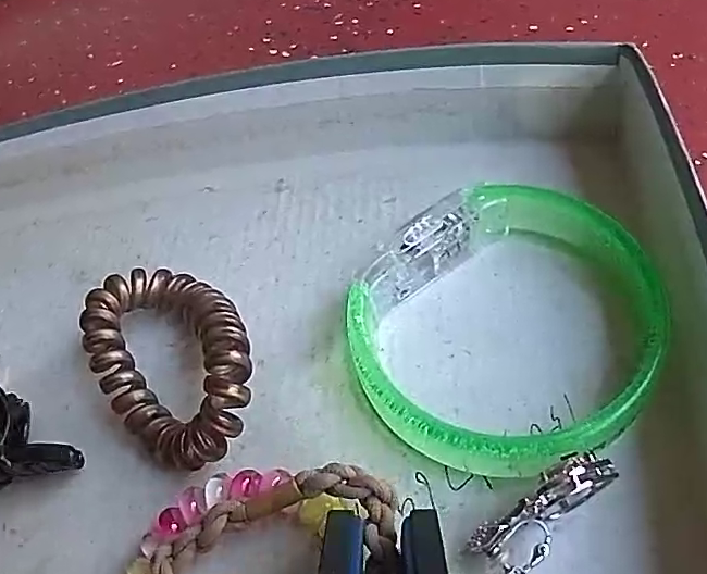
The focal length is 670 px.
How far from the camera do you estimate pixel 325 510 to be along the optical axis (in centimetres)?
13.3

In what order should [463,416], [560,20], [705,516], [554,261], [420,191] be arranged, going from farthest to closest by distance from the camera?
[560,20] > [420,191] > [554,261] > [463,416] > [705,516]

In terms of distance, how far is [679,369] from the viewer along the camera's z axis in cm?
13.5

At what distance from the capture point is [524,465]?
0.127 metres

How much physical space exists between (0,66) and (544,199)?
29.8 cm

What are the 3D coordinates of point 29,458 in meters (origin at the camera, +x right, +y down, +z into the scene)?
(-0.081, 0.040, 0.148)

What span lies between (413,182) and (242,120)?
5.5cm

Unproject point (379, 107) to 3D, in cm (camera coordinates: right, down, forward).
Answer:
(0.7, -5.3, 19.3)

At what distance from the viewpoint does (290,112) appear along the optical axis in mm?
196

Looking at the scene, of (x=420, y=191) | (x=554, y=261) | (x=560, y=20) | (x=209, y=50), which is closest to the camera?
(x=554, y=261)

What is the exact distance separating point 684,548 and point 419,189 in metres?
0.120

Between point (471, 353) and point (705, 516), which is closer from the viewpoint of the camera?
point (705, 516)

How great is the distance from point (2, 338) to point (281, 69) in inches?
4.63

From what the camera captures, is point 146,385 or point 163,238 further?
point 163,238

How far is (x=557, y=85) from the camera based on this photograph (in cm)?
18.1

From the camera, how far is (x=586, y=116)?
0.604 feet

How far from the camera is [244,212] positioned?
0.198 meters

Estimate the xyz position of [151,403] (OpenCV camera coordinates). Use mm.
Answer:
(-48, 27, 152)

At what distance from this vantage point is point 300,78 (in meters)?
0.188

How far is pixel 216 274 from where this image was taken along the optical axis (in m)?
0.185

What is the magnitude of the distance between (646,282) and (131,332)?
0.134m
